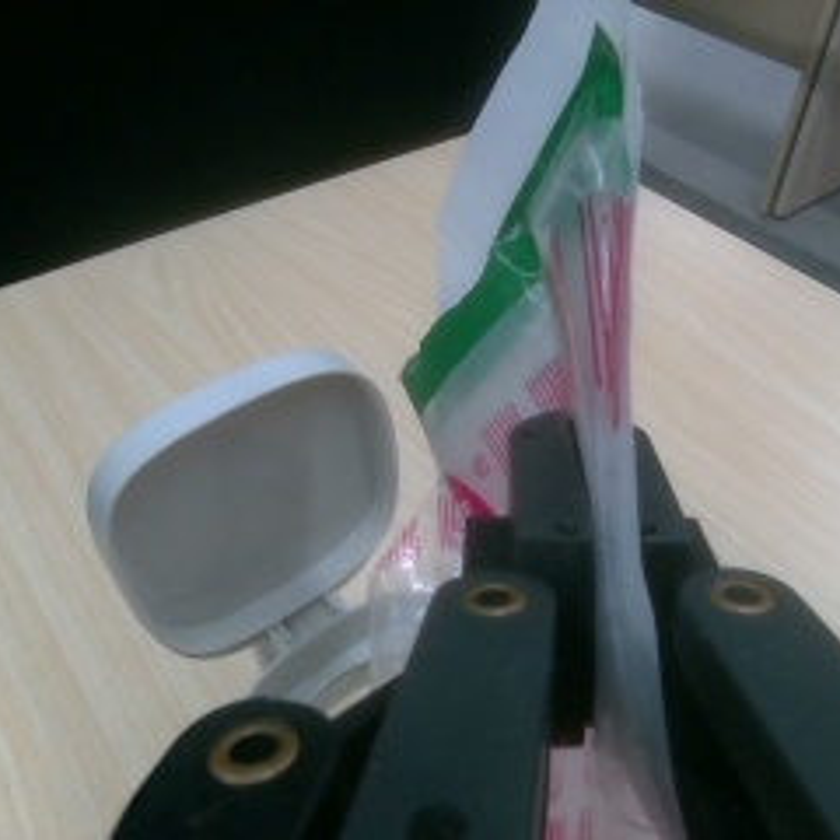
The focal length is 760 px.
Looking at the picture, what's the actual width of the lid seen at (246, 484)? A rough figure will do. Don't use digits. seven centimetres
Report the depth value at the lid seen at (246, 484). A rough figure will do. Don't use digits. eighteen centimetres
